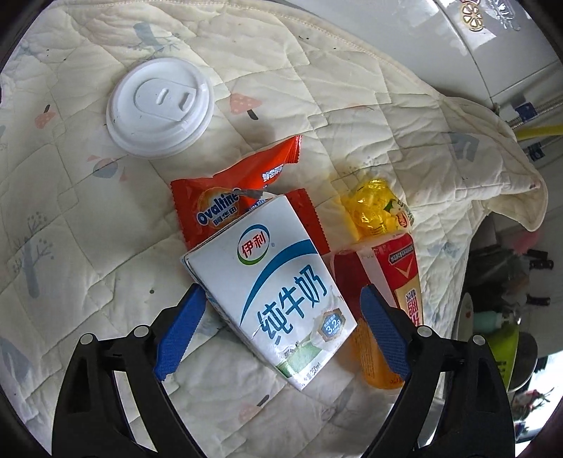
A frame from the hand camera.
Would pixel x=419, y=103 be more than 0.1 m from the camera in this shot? Yes
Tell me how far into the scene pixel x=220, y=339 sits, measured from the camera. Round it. The depth is 0.13 m.
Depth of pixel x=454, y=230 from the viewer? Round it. Estimated at 0.29 m.
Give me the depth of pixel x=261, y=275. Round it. Maybe 0.11 m.
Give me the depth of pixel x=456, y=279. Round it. Around 0.30 m.
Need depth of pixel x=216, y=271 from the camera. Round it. Looks like 0.10 m.
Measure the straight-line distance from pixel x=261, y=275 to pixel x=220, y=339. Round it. Around 0.07 m.
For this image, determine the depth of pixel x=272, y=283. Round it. It's about 0.11 m away.
